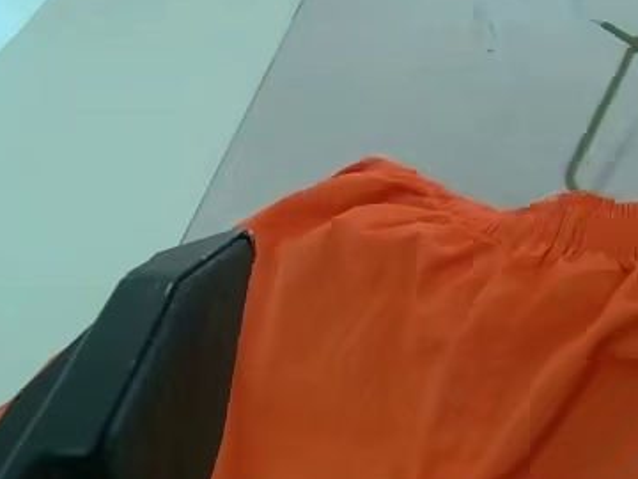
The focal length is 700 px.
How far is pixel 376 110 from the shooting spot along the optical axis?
1.621 ft

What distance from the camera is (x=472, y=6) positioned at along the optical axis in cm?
54.6

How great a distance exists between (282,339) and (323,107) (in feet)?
0.766

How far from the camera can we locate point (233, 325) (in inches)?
3.91

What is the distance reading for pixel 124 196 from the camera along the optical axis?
0.555m

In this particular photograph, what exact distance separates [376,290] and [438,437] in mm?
83

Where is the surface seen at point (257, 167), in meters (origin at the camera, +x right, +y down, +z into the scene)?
(-0.042, -0.052, 0.507)

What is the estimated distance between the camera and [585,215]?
318 mm

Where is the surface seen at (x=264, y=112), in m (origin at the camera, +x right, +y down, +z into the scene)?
(-0.041, -0.099, 0.555)

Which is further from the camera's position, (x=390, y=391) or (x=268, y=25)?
(x=268, y=25)

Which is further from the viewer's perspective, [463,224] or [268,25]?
[268,25]

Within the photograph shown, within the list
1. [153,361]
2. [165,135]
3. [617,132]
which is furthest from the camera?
[165,135]

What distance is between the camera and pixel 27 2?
93.2 cm

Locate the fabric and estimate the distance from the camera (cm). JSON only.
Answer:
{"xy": [505, 380], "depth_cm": 28.1}

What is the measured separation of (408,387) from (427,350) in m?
0.019

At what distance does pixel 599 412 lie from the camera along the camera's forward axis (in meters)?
0.261

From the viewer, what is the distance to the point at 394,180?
1.221 feet

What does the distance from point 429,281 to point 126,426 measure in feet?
0.891
